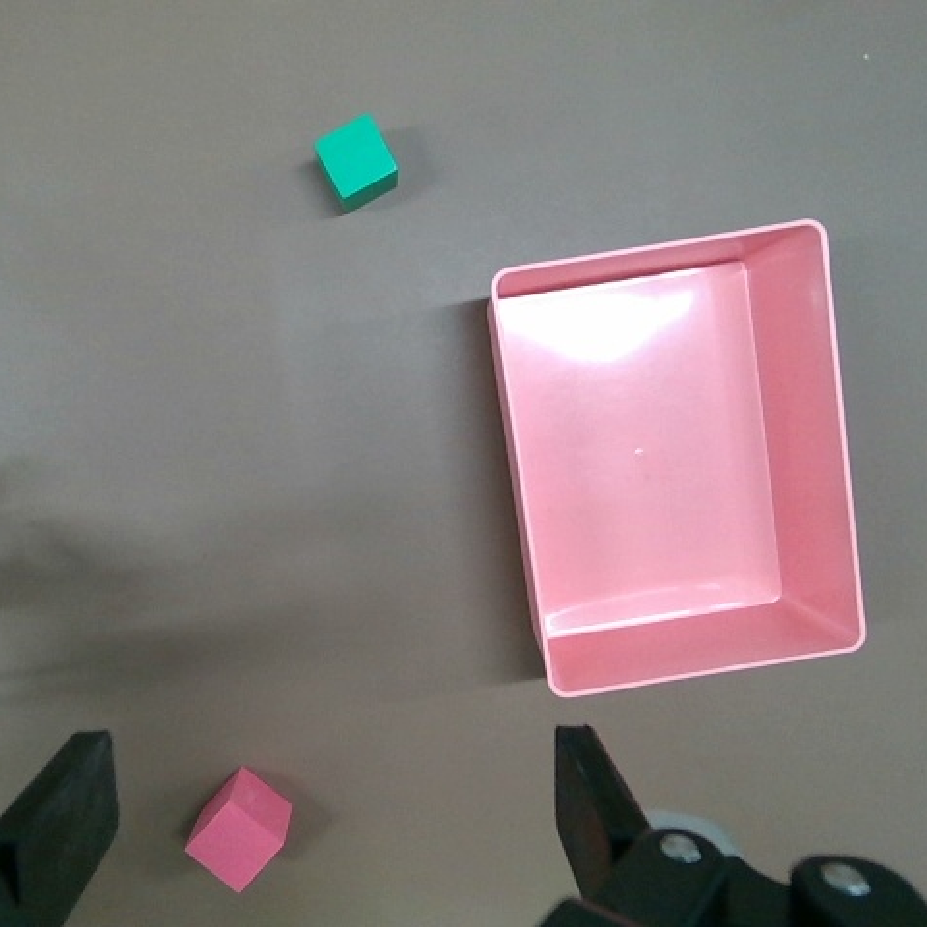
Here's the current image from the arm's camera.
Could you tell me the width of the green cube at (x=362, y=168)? About 4.8 cm.
